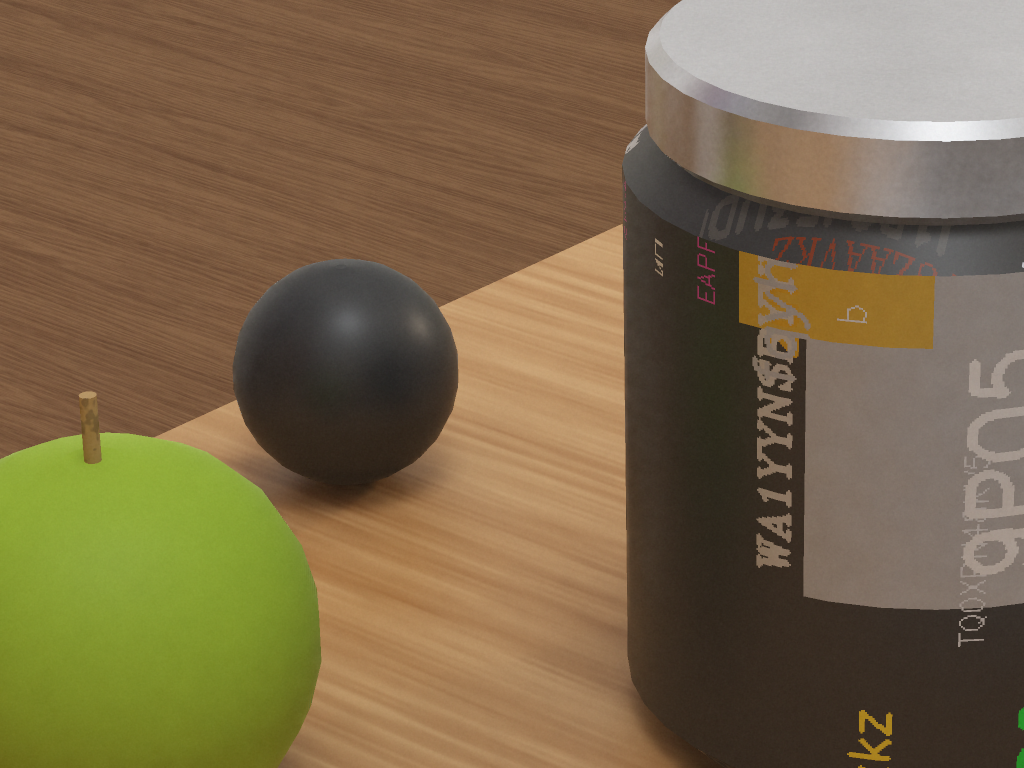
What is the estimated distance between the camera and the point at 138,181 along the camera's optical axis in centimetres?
316.3

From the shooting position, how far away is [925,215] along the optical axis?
1.521ft

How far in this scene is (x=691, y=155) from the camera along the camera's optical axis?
0.481 meters

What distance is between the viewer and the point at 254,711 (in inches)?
18.96

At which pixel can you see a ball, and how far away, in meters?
[345,371], 0.587 meters

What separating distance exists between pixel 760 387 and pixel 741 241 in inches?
0.83

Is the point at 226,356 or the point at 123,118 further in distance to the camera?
the point at 123,118

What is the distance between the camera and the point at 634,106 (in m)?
3.318

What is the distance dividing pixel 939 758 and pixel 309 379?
0.145m

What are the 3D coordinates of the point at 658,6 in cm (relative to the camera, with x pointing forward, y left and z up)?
(360.0, -15.3, 39.4)

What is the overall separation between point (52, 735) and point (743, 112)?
0.417 feet

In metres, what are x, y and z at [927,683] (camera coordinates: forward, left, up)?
(0.489, -0.059, -0.042)

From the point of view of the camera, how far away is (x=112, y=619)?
470mm

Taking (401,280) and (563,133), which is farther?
(563,133)

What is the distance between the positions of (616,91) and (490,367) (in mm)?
2719

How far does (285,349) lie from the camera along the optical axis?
0.590 m

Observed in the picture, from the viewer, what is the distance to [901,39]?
1.613 feet

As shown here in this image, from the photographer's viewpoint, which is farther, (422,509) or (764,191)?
(422,509)
